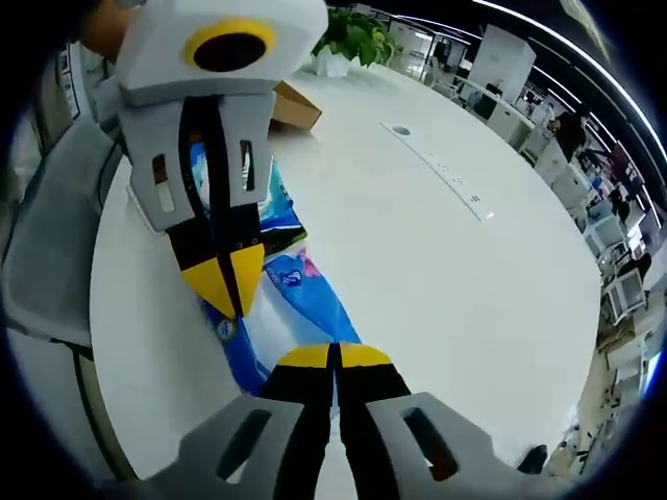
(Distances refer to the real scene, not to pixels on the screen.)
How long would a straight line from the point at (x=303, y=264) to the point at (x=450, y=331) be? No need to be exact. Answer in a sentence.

I'd say 16 cm.

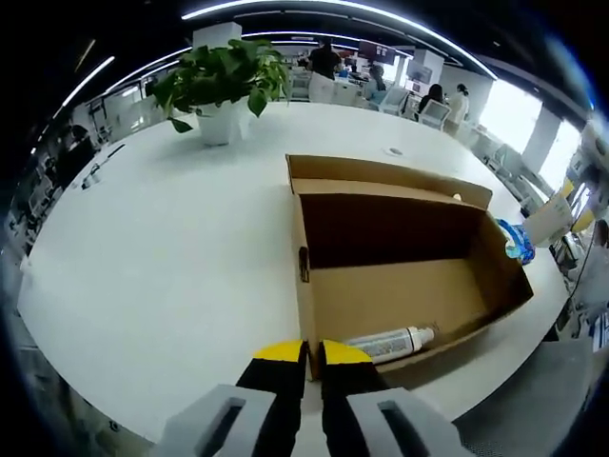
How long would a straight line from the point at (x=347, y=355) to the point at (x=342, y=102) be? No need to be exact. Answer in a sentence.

I'd say 310 cm.

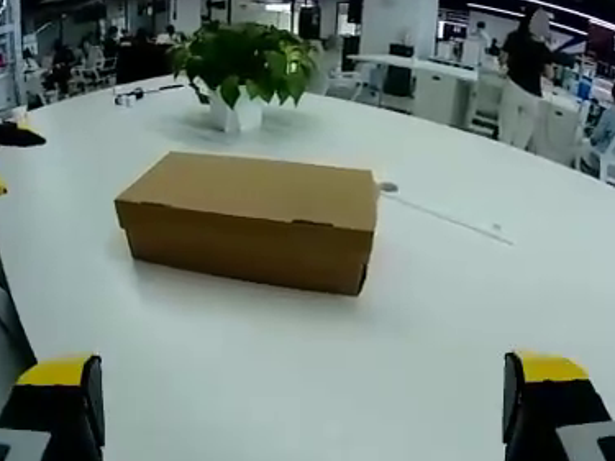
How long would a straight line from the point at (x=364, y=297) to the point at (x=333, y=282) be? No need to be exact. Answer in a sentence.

I'd say 4 cm.

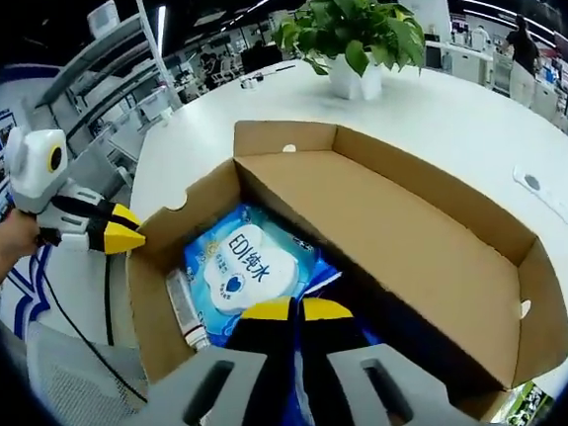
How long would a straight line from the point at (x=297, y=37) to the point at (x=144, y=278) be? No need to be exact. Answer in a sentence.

I'd say 52 cm.

